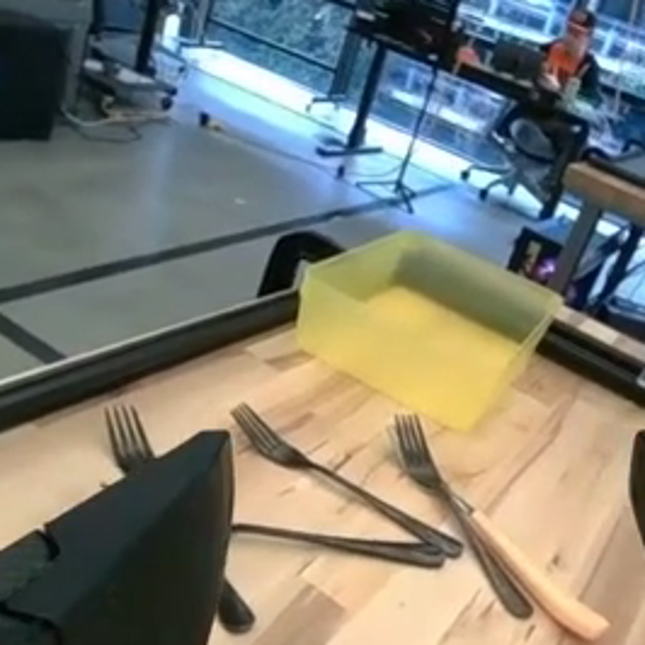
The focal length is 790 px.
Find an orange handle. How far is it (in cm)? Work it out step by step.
Location: (561, 604)
Endpoints: (477, 531), (601, 637)
Span in the image = √((601 − 477)² + (637 − 531)²) = 163 px
Real span ≈ 9.6 cm
Distance = focal length × real span ÷ span in the image = 790 × 9.6 ÷ 163 = 46.5 cm
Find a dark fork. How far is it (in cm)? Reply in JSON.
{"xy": [270, 444], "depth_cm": 53.0}
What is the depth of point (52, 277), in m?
2.364
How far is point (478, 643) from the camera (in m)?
0.429
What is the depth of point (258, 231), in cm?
323.3
